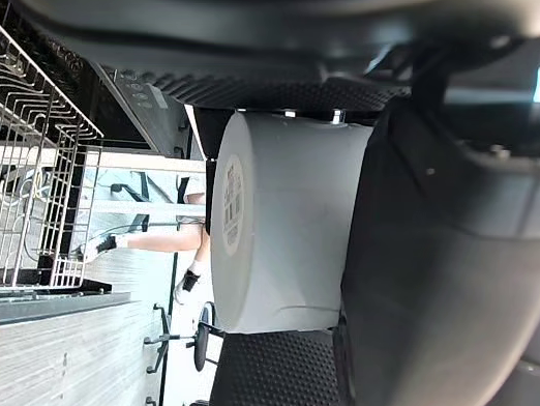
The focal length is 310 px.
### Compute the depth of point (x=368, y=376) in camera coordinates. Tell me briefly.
From where the picture was taken, point (x=368, y=376) is about 6 centimeters away.

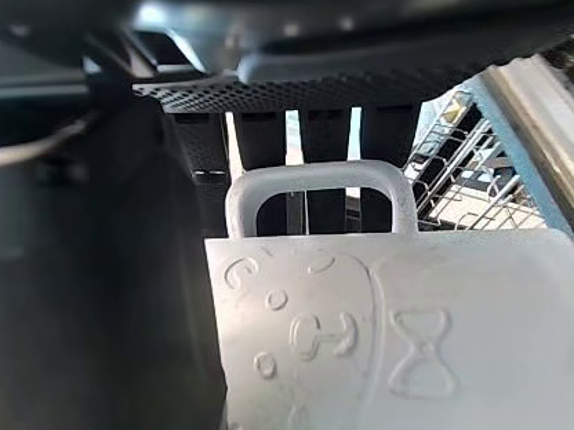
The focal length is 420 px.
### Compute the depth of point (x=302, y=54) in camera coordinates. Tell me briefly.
From where the picture was taken, point (x=302, y=54) is about 6 centimeters away.

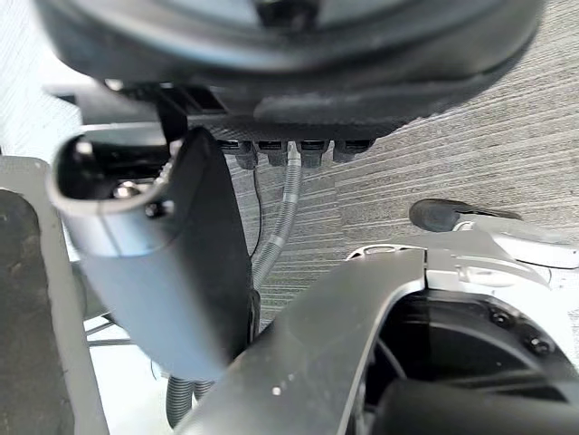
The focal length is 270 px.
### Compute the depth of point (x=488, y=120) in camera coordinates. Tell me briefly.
From where the picture was taken, point (x=488, y=120) is about 50 centimeters away.

